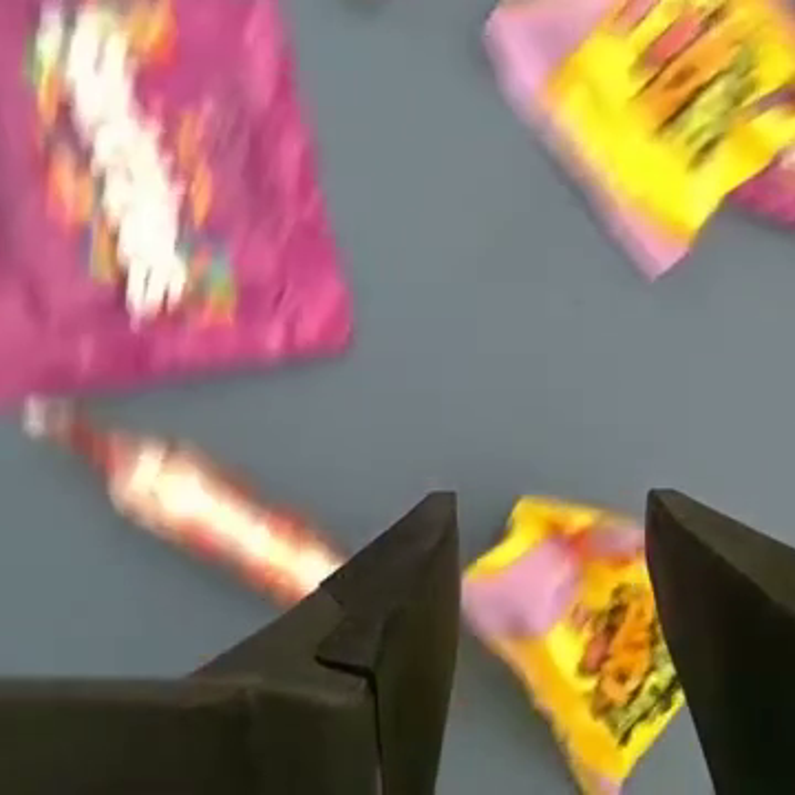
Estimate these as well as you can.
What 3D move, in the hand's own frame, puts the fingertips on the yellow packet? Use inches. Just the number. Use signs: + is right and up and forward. (+0, -2, +1)
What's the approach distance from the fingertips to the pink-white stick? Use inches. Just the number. 1
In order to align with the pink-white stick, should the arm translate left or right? left
